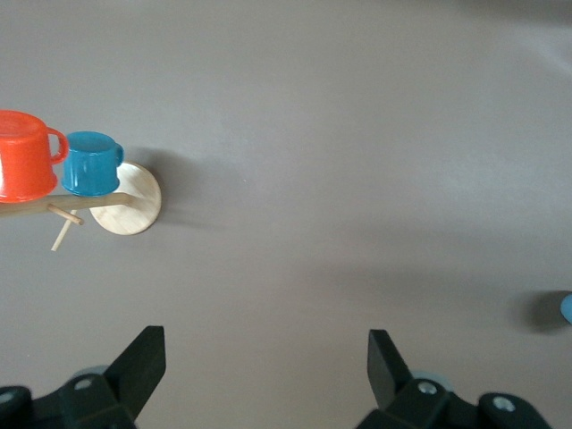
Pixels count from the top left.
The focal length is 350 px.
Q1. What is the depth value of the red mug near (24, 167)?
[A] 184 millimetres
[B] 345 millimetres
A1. [B] 345 millimetres

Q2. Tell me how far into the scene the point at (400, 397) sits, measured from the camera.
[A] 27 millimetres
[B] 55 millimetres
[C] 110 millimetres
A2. [C] 110 millimetres

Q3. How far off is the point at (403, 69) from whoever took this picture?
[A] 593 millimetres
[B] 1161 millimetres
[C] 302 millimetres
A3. [A] 593 millimetres

